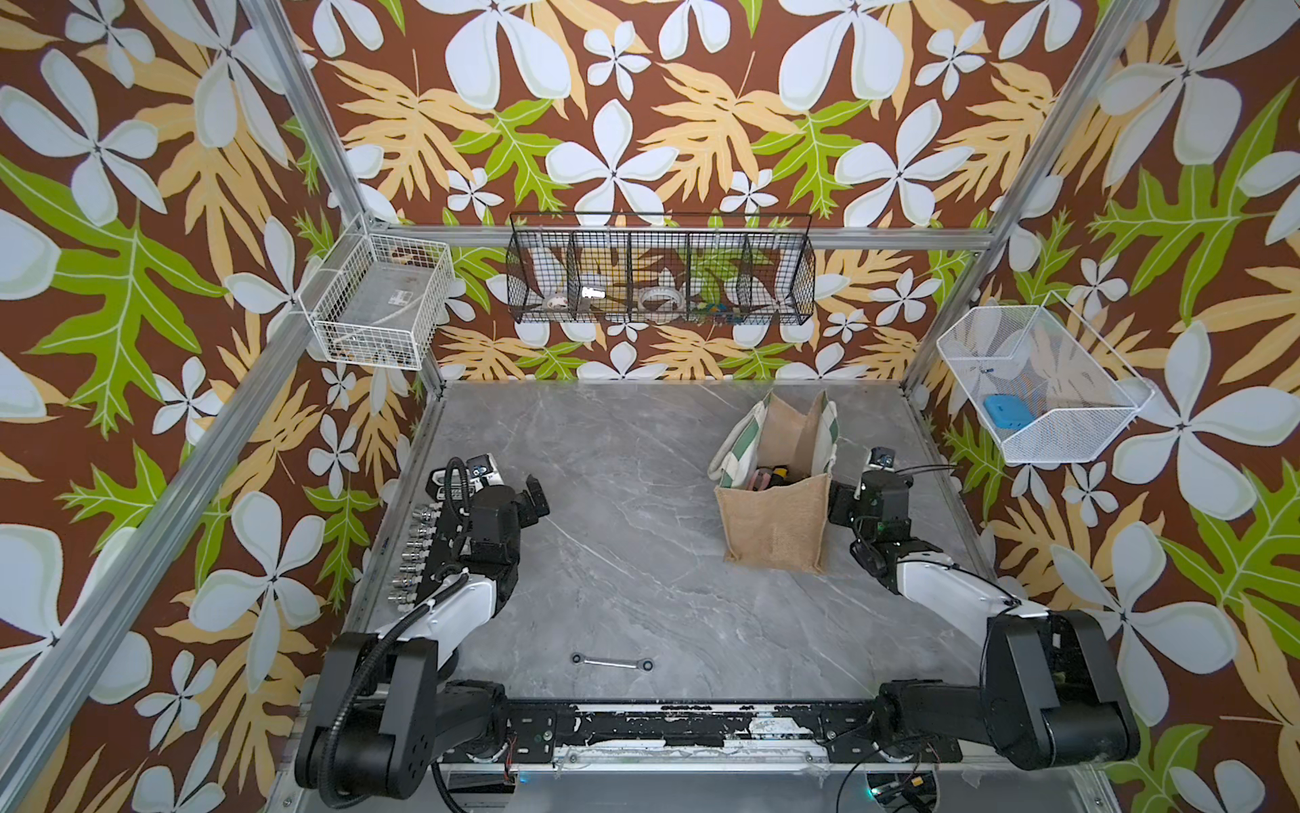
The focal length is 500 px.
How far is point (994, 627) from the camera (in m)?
0.46
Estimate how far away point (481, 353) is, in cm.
119.5
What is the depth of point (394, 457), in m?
1.09
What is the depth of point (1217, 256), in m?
0.58
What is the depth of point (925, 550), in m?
0.65
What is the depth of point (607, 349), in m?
1.19
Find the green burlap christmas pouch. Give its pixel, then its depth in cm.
(786, 529), 86.8 cm
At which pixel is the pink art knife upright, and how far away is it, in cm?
(761, 480), 99.7 cm
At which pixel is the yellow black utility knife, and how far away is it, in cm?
(778, 475), 101.9 cm
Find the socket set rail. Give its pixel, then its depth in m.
(406, 583), 0.891 m
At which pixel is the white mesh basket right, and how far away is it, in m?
(1080, 393), 0.767 m
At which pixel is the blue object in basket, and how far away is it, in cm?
(1009, 411), 81.5 cm
